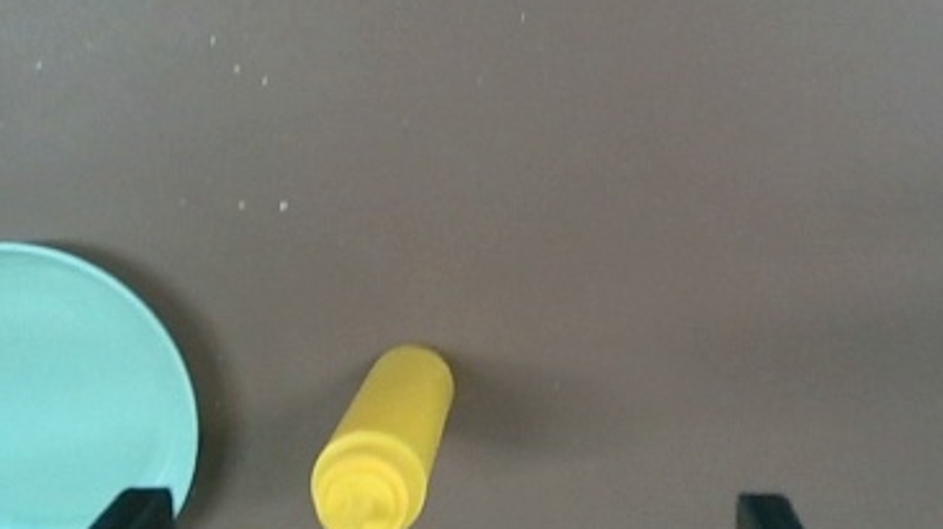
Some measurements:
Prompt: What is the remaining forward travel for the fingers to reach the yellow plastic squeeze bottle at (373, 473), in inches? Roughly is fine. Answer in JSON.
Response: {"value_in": 9}

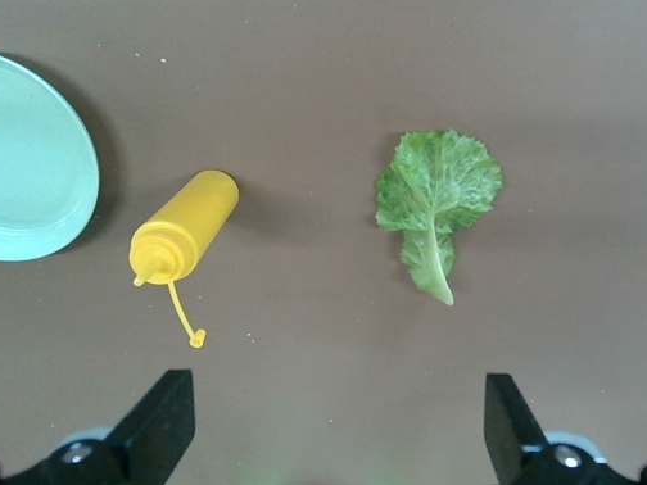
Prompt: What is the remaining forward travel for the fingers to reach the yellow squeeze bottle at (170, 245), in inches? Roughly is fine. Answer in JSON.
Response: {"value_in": 7}

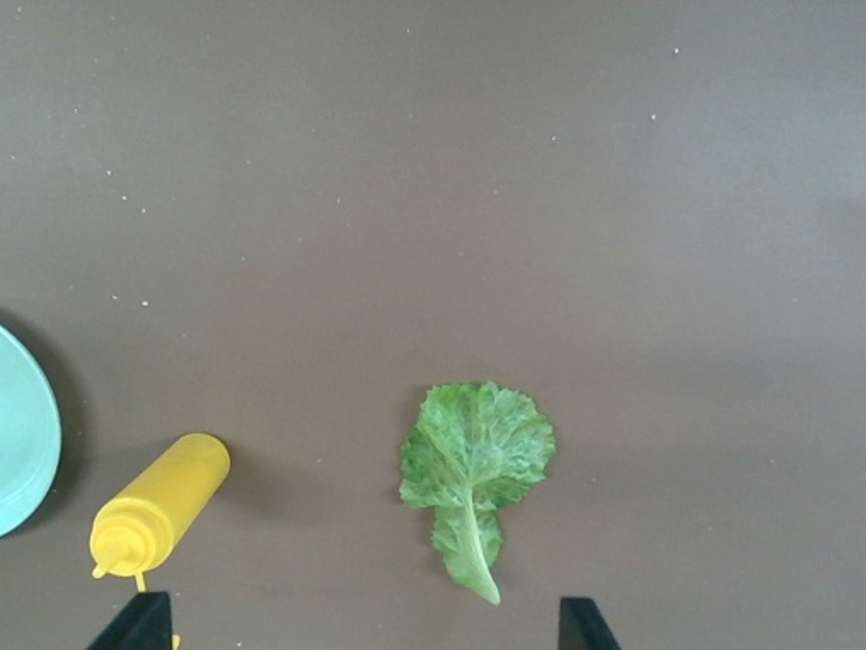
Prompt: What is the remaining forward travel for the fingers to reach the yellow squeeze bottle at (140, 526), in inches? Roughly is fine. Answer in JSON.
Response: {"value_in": 8}

